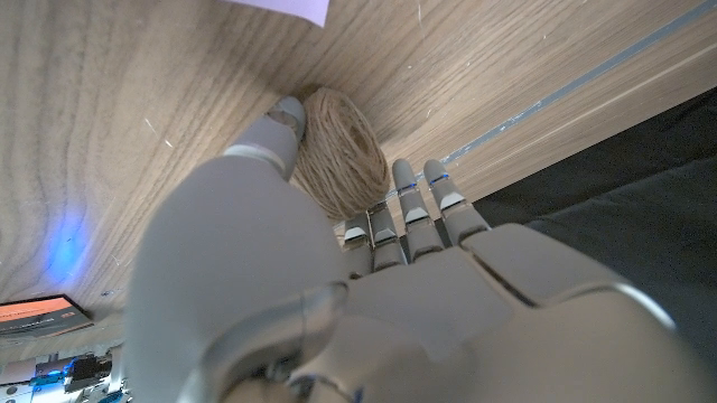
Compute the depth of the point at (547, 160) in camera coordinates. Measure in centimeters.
Depth: 41.1 cm.
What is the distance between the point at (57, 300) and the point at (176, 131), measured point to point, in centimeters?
Around 33.3 cm, point to point.
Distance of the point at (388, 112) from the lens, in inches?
Somewhere near 7.4 in.
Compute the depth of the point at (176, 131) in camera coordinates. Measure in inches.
It's 5.7 in away.
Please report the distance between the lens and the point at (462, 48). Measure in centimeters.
Close to 15.4 cm.
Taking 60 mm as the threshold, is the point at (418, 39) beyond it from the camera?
Yes.
